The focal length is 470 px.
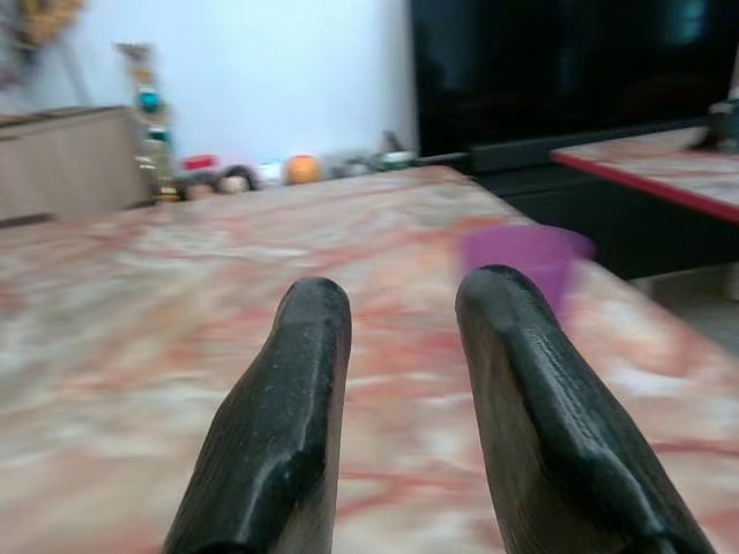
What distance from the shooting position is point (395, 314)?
1.340ft

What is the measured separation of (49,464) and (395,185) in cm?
67.2

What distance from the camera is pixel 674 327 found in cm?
34.1

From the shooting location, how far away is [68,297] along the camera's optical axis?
0.539m

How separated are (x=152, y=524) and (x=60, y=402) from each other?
16.5cm

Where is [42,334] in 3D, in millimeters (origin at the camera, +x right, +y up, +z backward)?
(-318, -55, -459)

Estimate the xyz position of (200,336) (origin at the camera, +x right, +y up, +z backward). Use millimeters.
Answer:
(-149, -52, -416)

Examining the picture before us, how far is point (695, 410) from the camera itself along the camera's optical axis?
26.6 cm

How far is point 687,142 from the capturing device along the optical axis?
2.765 feet

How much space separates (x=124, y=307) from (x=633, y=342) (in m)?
0.470

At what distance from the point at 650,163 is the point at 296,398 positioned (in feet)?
2.821

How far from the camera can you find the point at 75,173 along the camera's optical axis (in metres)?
1.082

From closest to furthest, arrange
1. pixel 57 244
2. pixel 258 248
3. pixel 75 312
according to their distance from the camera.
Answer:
pixel 75 312, pixel 258 248, pixel 57 244

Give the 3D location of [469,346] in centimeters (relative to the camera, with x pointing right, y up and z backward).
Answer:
(2.1, -1.4, -9.8)

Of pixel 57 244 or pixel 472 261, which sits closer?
pixel 472 261

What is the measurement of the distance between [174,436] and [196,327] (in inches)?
5.72

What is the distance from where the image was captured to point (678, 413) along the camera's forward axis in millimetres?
265

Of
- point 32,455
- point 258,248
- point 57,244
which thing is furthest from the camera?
point 57,244

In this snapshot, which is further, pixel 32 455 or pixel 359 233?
pixel 359 233

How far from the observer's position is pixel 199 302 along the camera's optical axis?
0.477 meters

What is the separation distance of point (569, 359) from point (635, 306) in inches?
14.04

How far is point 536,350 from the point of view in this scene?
0.228ft
